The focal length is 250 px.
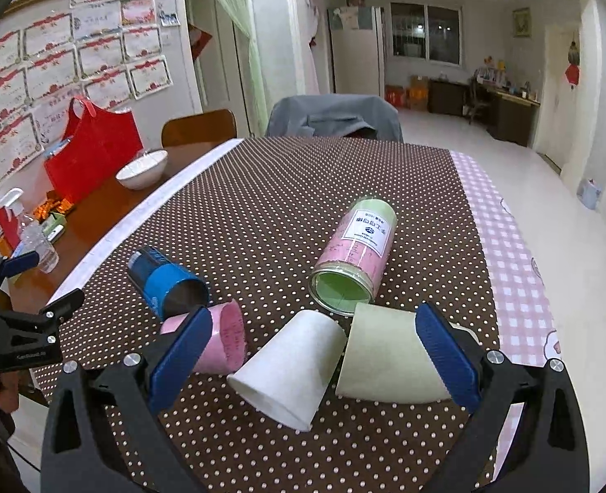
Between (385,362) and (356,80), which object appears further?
(356,80)

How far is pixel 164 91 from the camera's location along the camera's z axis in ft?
3.549

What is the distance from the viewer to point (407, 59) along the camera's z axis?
11.217 feet

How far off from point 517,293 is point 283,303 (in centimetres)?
29.6

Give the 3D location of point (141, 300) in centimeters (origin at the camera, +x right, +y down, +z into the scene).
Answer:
(-22.4, 7.7, 29.5)

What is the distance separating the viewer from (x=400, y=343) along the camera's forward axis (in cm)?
15.6

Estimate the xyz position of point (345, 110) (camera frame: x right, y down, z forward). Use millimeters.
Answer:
(151, -495, 827)

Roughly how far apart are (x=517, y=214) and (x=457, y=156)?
5.073ft

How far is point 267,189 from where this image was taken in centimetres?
47.8

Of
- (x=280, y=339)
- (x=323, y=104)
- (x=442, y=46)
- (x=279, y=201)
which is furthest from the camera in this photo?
(x=442, y=46)

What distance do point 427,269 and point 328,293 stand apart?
5.26 inches

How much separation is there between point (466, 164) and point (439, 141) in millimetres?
2617

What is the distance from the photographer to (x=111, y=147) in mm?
710

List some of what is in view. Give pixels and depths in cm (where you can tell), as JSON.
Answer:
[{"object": "white bowl", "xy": [141, 168]}, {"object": "grey jacket", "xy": [332, 116], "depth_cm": 84.4}, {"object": "spray bottle", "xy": [34, 237]}, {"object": "pale green cup", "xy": [380, 355], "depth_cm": 15.4}, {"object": "red bag", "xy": [91, 149]}, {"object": "small pink cup", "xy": [226, 337], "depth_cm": 20.1}]

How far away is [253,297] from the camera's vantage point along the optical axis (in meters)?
0.288

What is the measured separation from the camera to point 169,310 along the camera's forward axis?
225 millimetres

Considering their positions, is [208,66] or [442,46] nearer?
[208,66]

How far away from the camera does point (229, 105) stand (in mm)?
2121
